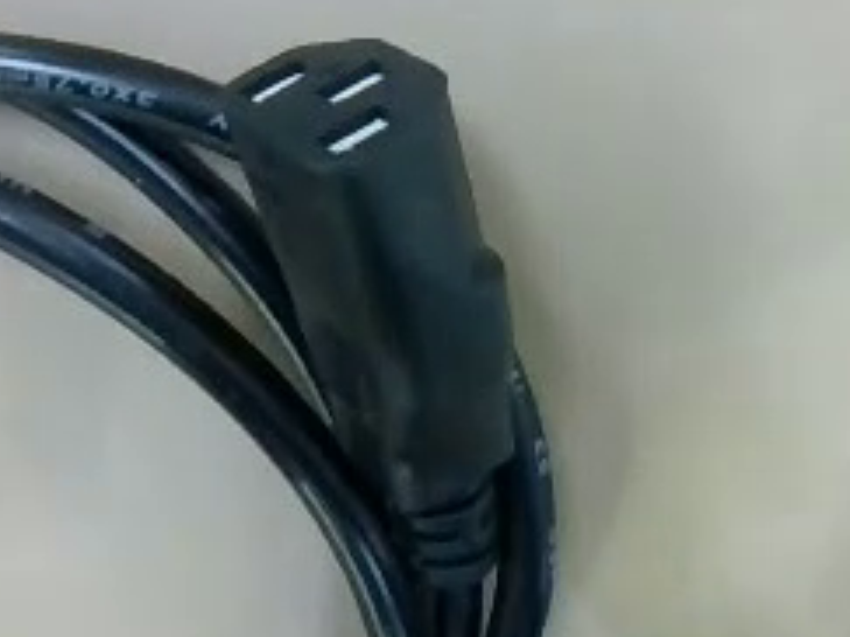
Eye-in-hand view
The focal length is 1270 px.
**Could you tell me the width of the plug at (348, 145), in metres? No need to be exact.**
0.02

